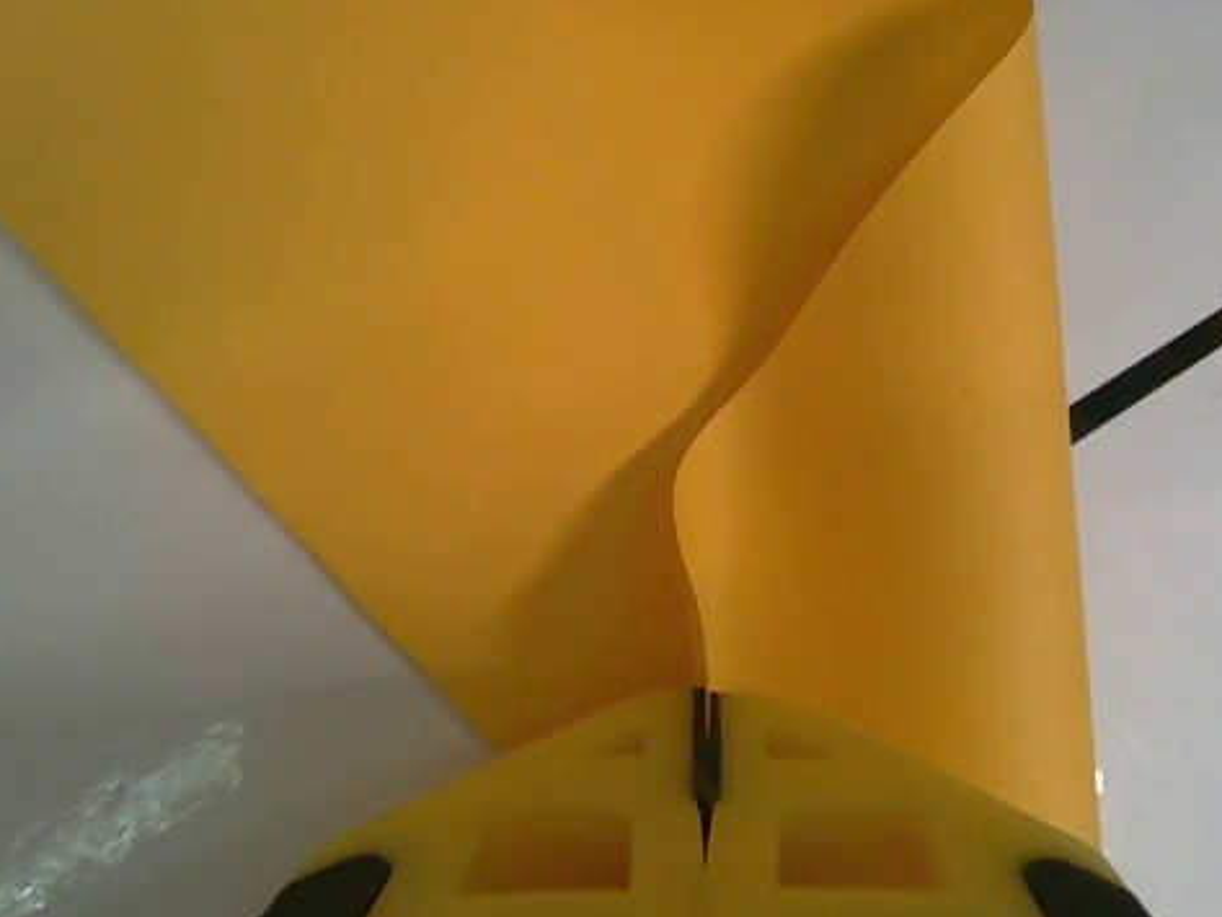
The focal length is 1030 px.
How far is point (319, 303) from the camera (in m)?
0.10
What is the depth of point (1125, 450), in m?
0.12
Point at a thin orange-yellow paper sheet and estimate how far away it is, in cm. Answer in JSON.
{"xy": [574, 231], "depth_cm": 10.6}
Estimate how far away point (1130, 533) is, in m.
0.12
